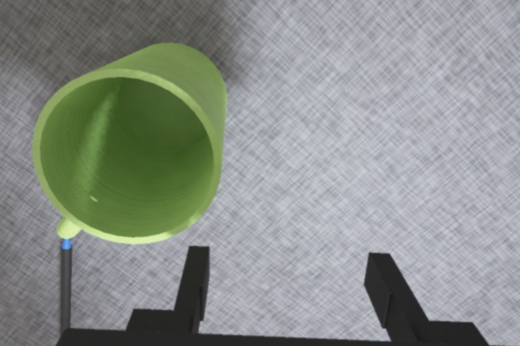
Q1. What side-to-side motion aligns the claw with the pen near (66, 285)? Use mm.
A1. left by 154 mm

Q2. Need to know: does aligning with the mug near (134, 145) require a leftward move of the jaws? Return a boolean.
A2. true

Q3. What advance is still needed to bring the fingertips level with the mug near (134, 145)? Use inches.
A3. 4.2 in

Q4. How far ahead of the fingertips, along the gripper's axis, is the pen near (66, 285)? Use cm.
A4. 11.9 cm

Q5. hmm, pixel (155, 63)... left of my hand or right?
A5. left

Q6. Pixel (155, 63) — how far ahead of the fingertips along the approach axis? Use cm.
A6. 3.9 cm

